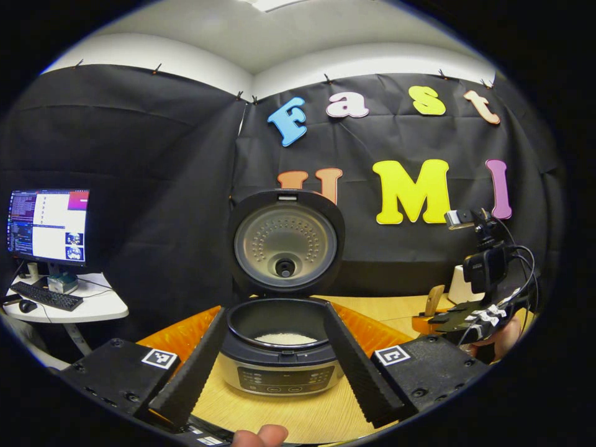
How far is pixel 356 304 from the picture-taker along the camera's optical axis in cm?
67.5

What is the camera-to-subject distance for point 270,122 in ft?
3.39

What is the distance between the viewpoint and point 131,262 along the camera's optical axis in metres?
0.61

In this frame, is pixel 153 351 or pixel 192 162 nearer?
pixel 153 351

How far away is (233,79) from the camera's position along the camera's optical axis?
134.5cm

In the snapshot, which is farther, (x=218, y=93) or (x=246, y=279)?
(x=218, y=93)

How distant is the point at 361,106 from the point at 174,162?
0.97 m

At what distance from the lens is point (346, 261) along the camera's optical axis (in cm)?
78.0

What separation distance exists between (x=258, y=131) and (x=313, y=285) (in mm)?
1066

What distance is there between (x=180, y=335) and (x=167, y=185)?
898 millimetres

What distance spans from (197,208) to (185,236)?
173 millimetres

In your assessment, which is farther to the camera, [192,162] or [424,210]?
[192,162]

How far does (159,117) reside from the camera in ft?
2.11

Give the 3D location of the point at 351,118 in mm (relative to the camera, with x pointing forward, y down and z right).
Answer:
(818, -578, 277)

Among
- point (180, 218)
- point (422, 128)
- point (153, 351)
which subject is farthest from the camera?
point (180, 218)

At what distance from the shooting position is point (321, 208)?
0.33 m

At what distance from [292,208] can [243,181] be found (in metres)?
0.77

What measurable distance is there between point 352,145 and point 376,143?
11.7cm

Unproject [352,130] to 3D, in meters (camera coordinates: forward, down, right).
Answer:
(0.815, -0.495, 0.271)

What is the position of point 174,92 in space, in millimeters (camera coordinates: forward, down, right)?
(662, -804, -623)

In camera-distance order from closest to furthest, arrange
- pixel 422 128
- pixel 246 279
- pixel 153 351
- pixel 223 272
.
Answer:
pixel 153 351 < pixel 246 279 < pixel 422 128 < pixel 223 272

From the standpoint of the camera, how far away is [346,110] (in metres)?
0.83

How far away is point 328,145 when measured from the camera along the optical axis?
883 mm
